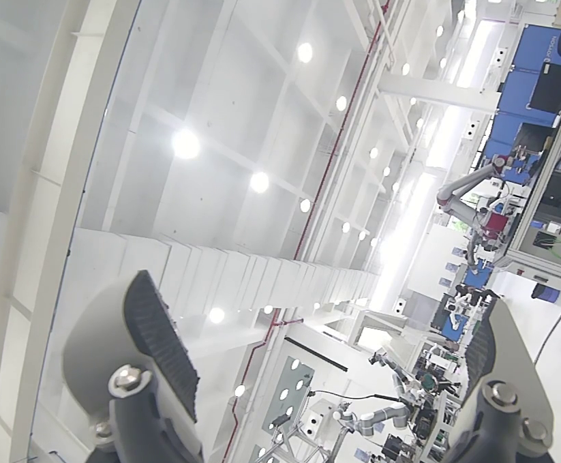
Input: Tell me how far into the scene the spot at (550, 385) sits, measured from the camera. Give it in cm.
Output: 258 centimeters
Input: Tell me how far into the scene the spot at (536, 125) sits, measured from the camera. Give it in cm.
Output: 301 centimeters
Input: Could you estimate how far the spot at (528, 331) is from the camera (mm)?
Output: 3953 millimeters
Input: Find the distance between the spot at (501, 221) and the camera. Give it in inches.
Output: 113 inches
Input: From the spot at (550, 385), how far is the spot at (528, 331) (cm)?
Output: 163 centimeters
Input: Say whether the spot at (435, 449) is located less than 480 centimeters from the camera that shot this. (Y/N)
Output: Y
